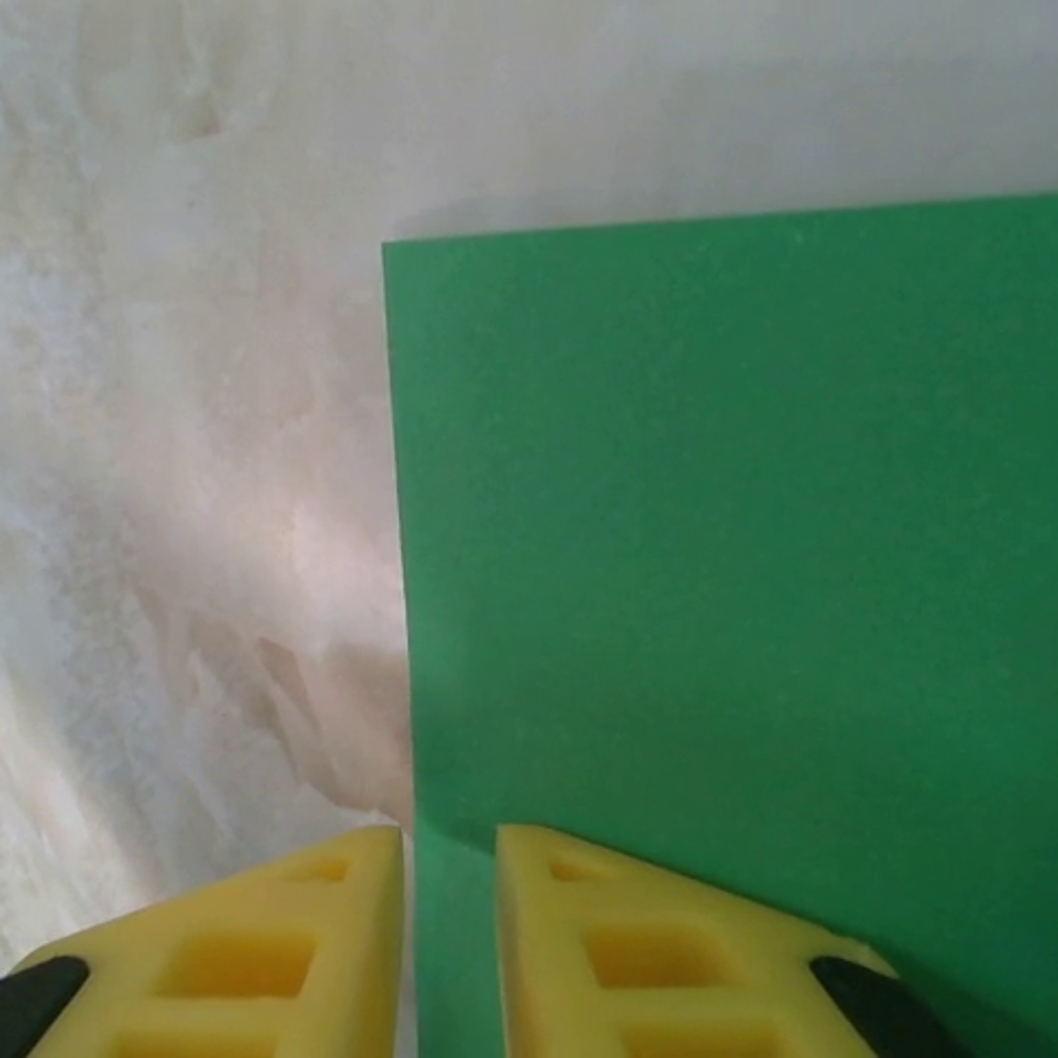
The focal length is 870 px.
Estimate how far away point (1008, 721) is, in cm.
5.5
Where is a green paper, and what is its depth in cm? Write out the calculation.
Position in the image: (779, 497)
Edge pixels: (768, 217), (793, 911)
Span in pixels = sqrt((793 - 768)**2 + (911 - 217)**2) = 694 px
Actual span ~ 5.3 cm
Depth = focal length * actual span / span in pixels = 870 * 5.3 / 694 = 6.6 cm
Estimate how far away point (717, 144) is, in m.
0.060
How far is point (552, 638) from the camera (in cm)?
8.1
